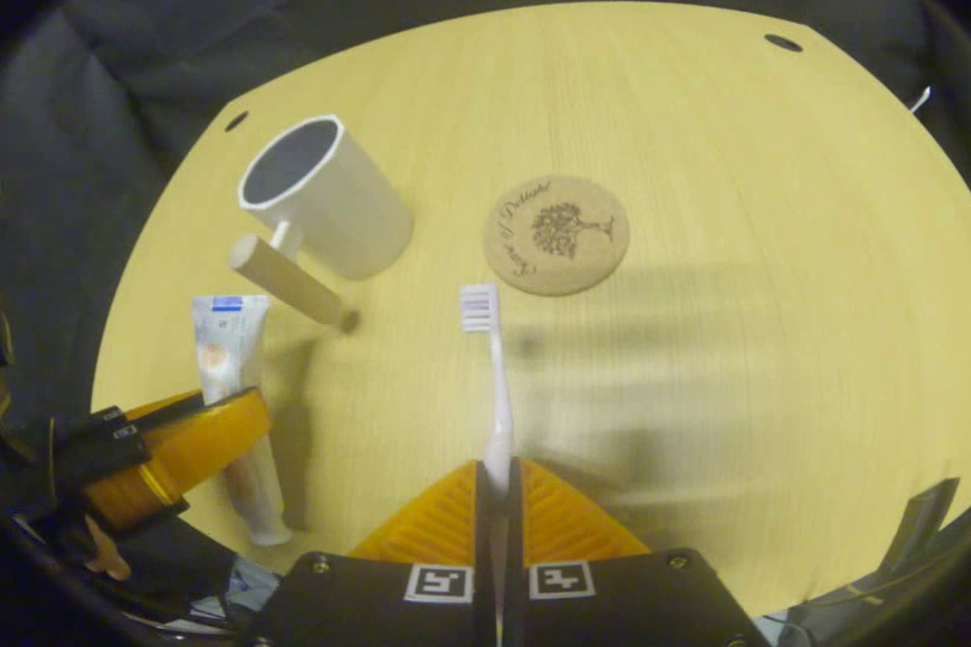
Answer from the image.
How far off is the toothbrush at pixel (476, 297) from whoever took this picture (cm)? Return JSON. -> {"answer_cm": 16.3}
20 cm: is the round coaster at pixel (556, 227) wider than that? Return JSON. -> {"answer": false}
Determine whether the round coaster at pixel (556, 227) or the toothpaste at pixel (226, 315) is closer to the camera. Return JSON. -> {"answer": "toothpaste"}
